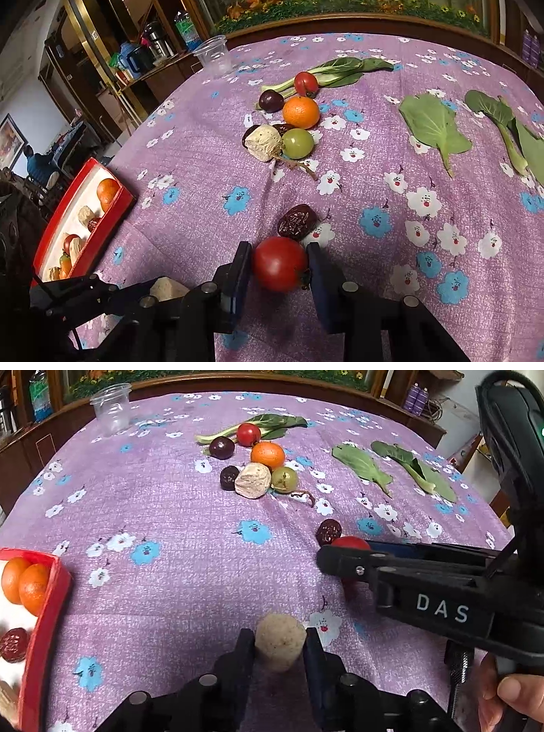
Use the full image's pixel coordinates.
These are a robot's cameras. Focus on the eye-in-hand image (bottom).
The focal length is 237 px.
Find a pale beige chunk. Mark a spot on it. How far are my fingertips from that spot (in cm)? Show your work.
Where the fingertips would meet: at (277, 635), depth ≈ 13.1 cm
Pale beige chunk: at (279, 643), depth ≈ 10.6 cm
Ahead = object depth − fingertip depth = 10.6 − 13.1 = -2.5 cm
Right of the fingertips ≈ 0.1 cm
Down from the fingertips ≈ -0.3 cm
Straight-line distance = √(ahead² + right² + down²) = √((-2.5)² + 0.1² + (-0.3)²) = 2.5 cm
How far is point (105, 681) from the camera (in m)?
0.100
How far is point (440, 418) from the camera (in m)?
1.111
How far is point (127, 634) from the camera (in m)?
0.121
